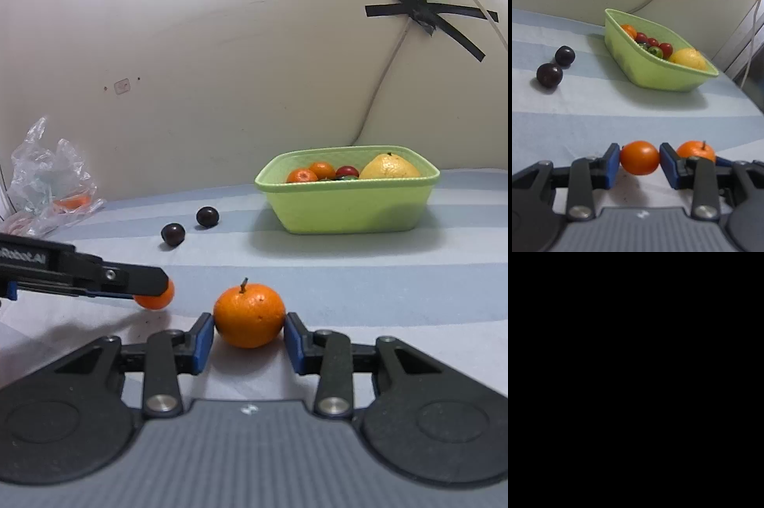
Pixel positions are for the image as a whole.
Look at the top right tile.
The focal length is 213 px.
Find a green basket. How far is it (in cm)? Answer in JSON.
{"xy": [667, 67], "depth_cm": 24.9}
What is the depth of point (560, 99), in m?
0.19
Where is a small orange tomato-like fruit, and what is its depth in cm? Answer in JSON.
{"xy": [639, 157], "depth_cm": 13.3}
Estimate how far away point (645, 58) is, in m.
0.24
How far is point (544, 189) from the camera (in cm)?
7.2
